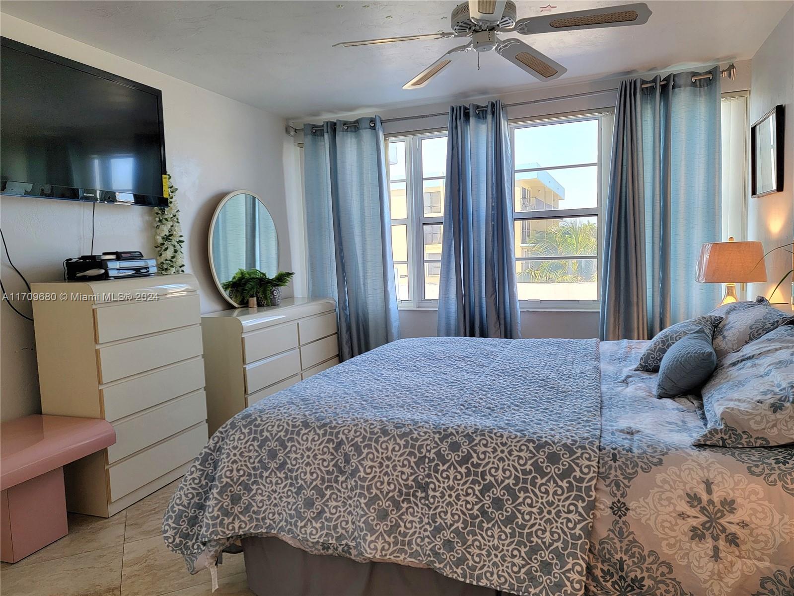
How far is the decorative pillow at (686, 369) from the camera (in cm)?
228.1
